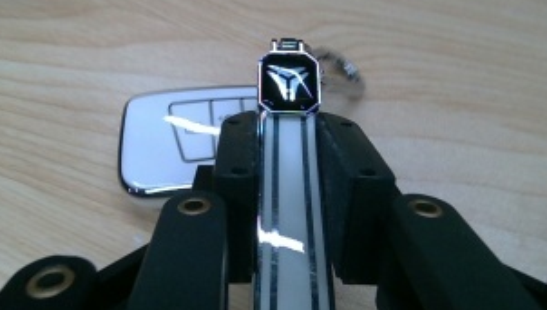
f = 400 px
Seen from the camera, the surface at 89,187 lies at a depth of 134mm.
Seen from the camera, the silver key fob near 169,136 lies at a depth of 118mm.
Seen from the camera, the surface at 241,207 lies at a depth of 79mm.
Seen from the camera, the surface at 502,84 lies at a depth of 156mm.
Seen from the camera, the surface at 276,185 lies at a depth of 95mm.
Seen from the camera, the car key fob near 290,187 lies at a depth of 95mm.
